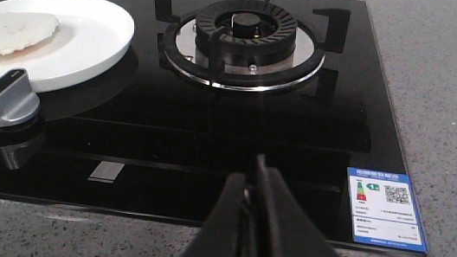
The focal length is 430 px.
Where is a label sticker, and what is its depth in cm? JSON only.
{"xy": [384, 214], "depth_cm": 29.7}
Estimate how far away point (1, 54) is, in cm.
41.0
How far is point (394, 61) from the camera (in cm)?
48.7
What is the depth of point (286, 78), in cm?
41.5
